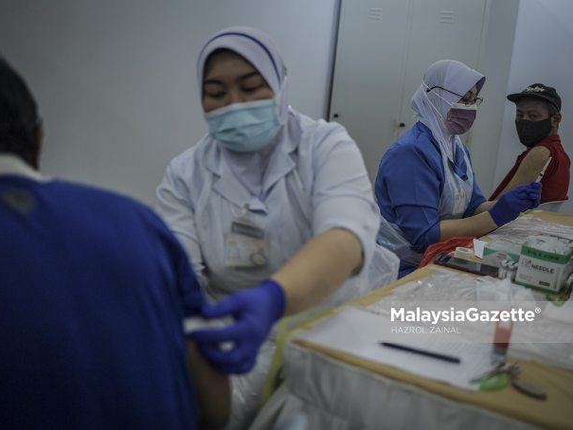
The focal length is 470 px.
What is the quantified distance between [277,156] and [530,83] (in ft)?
12.2

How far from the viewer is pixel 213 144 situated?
1324mm

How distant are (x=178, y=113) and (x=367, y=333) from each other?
194 cm

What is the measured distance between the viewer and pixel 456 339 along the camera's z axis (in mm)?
973

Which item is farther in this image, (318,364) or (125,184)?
(125,184)

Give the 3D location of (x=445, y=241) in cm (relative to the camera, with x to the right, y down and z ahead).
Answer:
(59, 10, 177)

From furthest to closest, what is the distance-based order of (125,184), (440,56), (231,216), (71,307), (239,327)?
(440,56), (125,184), (231,216), (239,327), (71,307)

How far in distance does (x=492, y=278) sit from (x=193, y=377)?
98 centimetres

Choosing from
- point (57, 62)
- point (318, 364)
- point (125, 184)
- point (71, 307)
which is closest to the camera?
point (71, 307)

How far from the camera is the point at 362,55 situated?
415 centimetres

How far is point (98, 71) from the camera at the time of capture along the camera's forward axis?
2003 mm

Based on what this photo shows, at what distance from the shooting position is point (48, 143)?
1.82 metres

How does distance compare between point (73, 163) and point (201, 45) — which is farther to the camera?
point (201, 45)

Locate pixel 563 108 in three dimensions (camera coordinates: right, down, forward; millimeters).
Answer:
(2373, -914, 4061)

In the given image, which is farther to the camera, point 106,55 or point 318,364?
point 106,55

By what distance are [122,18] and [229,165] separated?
1.24 metres

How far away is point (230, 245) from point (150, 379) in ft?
1.91

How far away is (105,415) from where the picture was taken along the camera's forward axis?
0.61 metres

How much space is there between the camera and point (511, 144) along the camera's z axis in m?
4.26

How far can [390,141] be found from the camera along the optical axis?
13.9 ft

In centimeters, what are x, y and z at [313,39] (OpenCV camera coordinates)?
(23, -147, 397)

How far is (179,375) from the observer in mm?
674

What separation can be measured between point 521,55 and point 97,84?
12.1 ft
